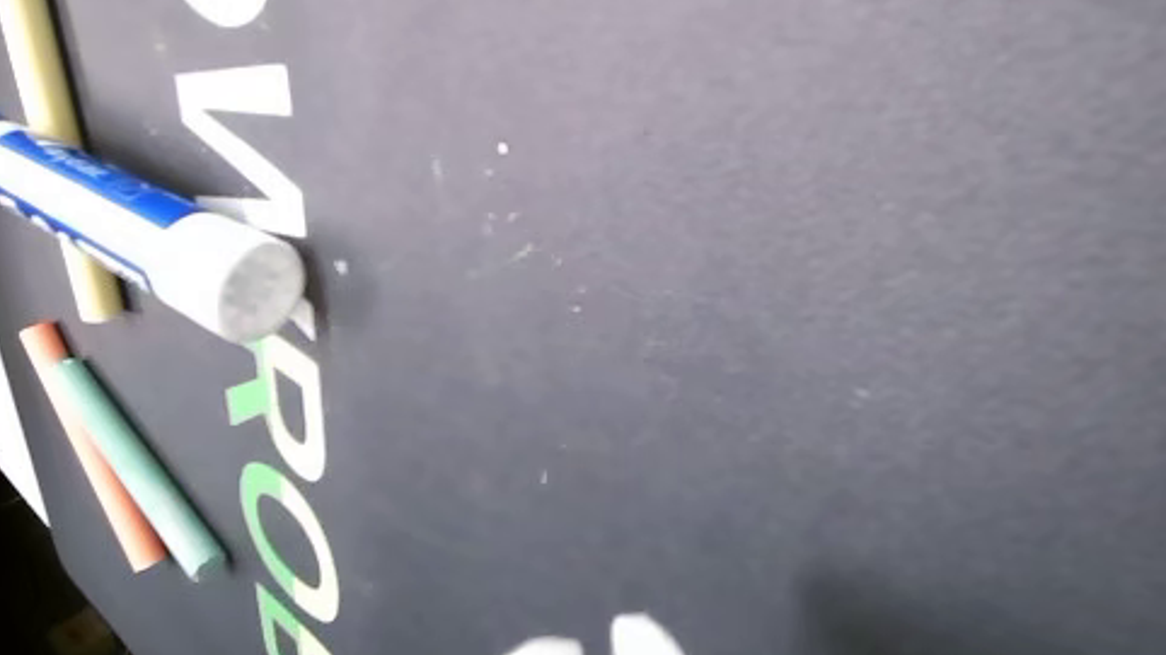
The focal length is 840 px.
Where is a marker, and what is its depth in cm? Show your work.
Location: (95, 206)
Edges: (86, 253), (124, 169)
Size in the image = √((124 − 86)² + (253 − 169)²) = 92 px
Real size ≈ 1.7 cm
Distance = focal length × real size / size in the image = 840 × 1.7 / 92 = 15.5 cm
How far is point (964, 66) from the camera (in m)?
0.069
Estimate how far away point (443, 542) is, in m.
0.147
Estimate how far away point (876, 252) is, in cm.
7.8
